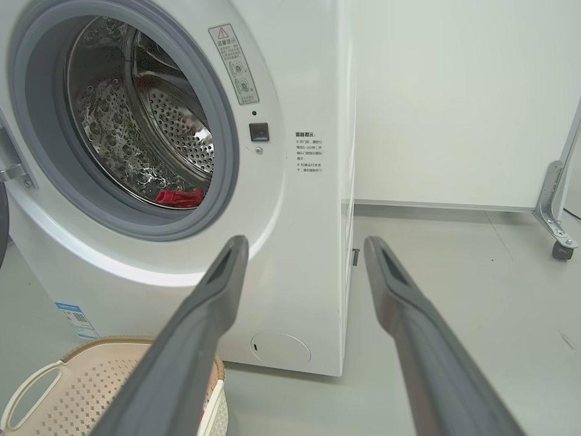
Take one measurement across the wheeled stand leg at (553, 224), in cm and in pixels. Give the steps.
Physical size: about 24.7 cm
Edges: (545, 174), (560, 259)
Apparent size = sqrt((560 - 545)^2 + (259 - 174)^2) = 86 px
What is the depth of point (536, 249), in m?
0.832
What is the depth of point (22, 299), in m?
0.819
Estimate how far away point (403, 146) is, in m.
0.869
